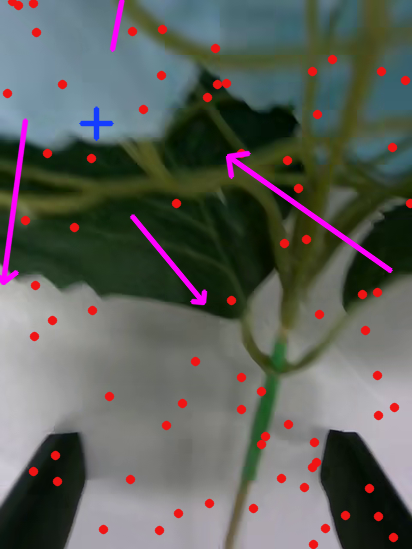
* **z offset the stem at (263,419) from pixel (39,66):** 3 cm
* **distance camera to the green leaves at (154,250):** 9 cm
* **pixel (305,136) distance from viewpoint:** 9 cm
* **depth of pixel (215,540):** 12 cm
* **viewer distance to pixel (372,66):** 9 cm
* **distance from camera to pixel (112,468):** 11 cm
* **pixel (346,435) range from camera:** 10 cm
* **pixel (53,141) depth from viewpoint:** 8 cm
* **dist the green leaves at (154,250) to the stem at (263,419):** 6 cm
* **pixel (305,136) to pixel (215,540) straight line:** 13 cm
